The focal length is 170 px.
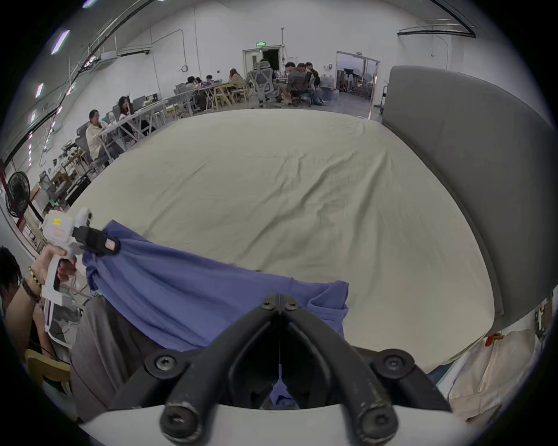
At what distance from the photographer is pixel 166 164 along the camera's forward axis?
55.2cm

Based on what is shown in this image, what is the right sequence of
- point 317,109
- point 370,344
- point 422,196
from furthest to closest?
point 317,109, point 422,196, point 370,344

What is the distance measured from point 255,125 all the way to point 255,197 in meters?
0.63

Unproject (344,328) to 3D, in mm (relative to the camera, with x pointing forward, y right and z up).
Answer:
(199, 97, -156)

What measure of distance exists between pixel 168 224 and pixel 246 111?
1.15m

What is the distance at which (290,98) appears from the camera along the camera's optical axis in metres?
3.38

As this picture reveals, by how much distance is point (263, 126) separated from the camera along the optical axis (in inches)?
30.32

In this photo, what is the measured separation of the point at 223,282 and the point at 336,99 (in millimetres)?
6557

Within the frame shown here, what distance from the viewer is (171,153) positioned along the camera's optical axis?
62.6 cm

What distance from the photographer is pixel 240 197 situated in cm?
38.8

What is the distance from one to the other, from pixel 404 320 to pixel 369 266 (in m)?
0.12

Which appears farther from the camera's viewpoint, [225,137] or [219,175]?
[225,137]

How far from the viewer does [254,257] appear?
0.28 metres

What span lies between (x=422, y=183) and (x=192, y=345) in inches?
29.90

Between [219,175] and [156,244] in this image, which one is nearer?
[156,244]

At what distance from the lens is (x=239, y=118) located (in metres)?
0.94

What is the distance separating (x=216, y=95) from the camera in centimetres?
345.2

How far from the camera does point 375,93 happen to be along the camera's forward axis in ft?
14.49

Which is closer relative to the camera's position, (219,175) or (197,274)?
(197,274)

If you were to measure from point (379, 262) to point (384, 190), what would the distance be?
24.3cm

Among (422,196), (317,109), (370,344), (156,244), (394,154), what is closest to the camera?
(370,344)

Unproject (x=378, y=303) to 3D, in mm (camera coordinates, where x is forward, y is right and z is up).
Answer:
(219, 164, -132)

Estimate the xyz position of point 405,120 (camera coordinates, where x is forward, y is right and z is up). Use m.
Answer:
(0.656, 0.747, 0.605)
